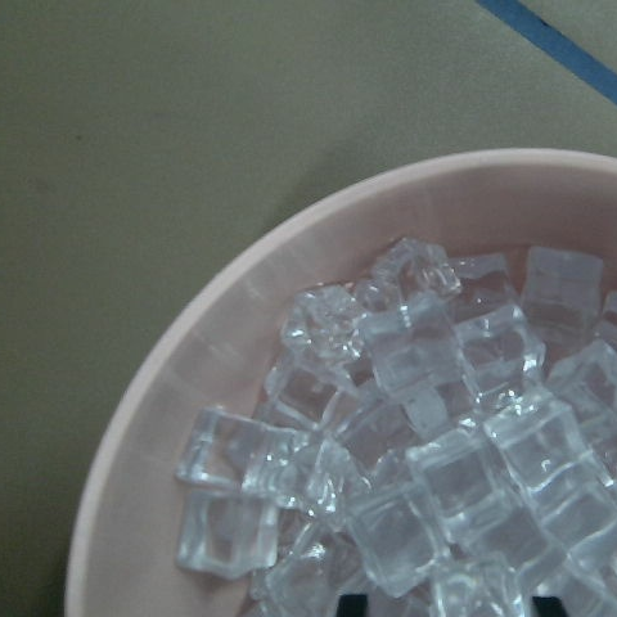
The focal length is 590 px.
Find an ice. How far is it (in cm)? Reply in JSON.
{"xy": [230, 530], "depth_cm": 17.2}
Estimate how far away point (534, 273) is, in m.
0.184
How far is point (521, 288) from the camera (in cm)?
18.7
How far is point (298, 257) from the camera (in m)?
0.141
